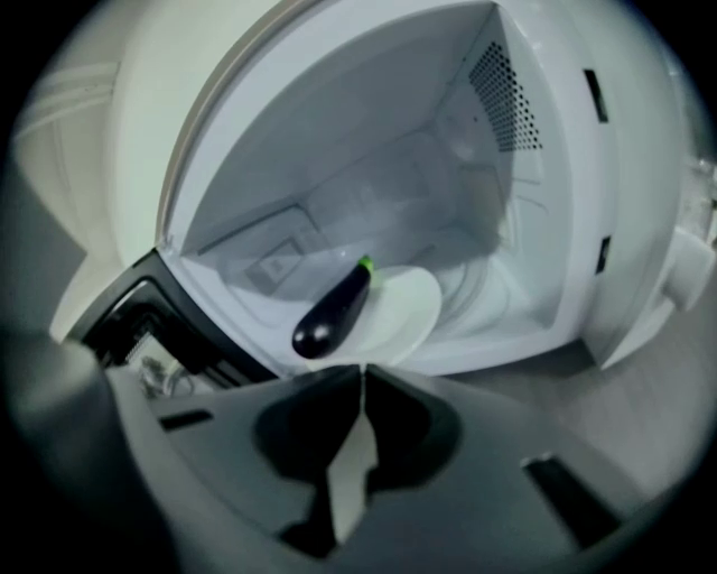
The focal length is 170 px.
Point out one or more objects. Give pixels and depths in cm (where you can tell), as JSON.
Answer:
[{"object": "dark purple eggplant", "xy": [333, 309]}, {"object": "open white microwave", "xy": [369, 156], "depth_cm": 24.2}, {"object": "white plate", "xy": [411, 312]}]

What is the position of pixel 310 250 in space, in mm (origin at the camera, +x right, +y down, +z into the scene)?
(-106, -71, 338)

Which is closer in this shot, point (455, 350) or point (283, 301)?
point (455, 350)

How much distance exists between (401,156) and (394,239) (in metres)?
0.15

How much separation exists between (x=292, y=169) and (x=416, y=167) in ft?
0.62

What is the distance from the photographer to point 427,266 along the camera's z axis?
0.21 meters

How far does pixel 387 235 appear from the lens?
0.33 metres

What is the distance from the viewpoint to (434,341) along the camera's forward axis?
0.12 metres

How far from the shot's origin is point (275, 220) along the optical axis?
26.1 cm

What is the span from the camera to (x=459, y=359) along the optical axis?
110mm

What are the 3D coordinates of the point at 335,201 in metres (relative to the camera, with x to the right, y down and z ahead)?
(-0.051, -0.163, 0.308)

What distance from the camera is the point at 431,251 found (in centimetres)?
22.9

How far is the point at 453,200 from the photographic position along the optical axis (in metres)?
0.24

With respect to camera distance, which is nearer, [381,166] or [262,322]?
[262,322]

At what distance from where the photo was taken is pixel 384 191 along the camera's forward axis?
27.6 cm

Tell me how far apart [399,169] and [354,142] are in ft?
0.28

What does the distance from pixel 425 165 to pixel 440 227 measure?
0.351ft

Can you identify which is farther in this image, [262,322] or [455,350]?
[262,322]
